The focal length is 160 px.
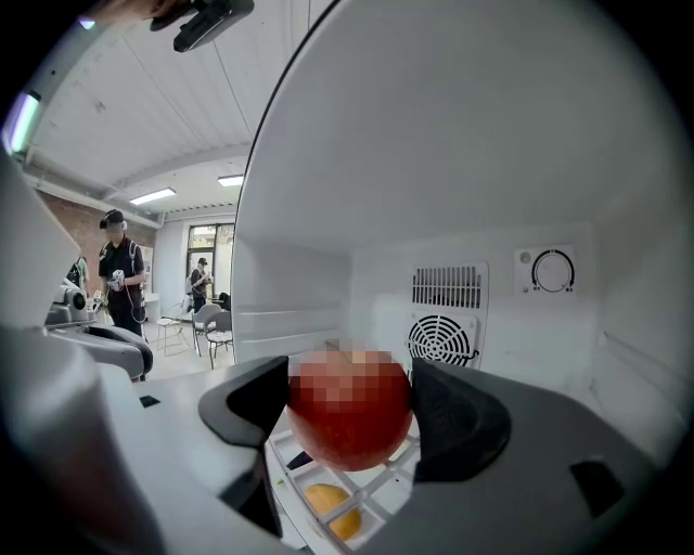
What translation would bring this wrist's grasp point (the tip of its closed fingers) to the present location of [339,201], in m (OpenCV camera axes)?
(0.001, -0.111, 0.013)

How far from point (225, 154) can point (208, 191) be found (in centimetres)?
152.6

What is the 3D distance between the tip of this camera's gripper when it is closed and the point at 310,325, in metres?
0.17

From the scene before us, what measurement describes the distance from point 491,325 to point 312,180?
0.21 meters

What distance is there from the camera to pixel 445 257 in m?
0.18

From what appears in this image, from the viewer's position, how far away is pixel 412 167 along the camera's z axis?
0.250 feet

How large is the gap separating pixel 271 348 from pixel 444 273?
10.23 inches

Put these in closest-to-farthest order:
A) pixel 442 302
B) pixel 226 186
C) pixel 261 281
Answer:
pixel 442 302, pixel 261 281, pixel 226 186

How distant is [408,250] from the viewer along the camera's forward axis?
0.22 meters

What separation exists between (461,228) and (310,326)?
0.824ft

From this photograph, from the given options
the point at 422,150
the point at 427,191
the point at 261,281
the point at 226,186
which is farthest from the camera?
the point at 226,186

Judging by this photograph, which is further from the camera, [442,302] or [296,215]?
[442,302]

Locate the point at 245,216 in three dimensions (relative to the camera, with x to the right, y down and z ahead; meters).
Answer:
(-0.108, -0.064, 0.150)

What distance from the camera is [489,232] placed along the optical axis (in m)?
0.14

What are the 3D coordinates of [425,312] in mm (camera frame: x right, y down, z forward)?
(100, 46, 198)

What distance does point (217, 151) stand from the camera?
1.52 metres

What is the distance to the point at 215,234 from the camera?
10.622ft

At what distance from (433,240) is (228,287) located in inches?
166.89

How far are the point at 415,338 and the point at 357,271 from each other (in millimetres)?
152

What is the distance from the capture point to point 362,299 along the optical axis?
0.29 m

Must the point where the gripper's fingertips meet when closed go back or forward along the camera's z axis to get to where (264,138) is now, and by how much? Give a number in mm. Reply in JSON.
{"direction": "back", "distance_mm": 46}

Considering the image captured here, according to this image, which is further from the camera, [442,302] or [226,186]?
[226,186]

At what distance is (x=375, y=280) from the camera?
268 millimetres

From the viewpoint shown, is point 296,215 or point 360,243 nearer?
point 296,215

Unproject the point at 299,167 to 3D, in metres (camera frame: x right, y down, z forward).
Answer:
(-0.028, -0.064, 0.083)

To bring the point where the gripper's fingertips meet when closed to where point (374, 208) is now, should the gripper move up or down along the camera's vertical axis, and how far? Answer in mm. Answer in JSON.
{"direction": "up", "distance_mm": 110}

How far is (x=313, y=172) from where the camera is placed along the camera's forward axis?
88 mm
